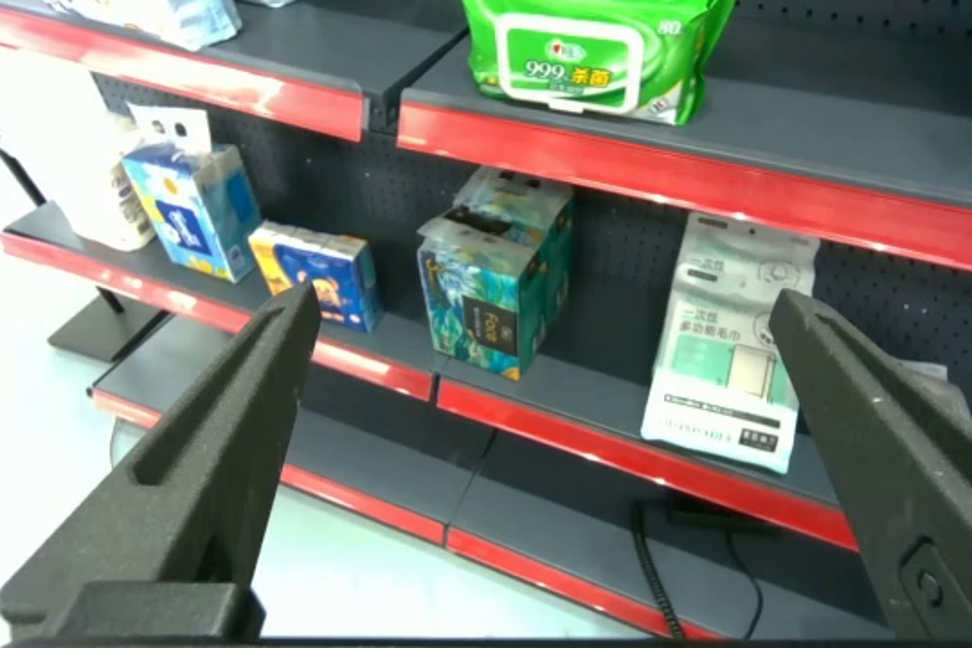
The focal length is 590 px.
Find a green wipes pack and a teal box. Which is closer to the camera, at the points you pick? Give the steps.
Green wipes pack: pixel (575, 54), depth ≈ 43.7 cm
Teal box: pixel (191, 186), depth ≈ 75.7 cm
Compare the depths: 43.7 < 75.7
Closer to the camera: green wipes pack
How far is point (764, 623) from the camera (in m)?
0.905
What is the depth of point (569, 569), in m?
0.939
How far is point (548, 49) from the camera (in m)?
0.441
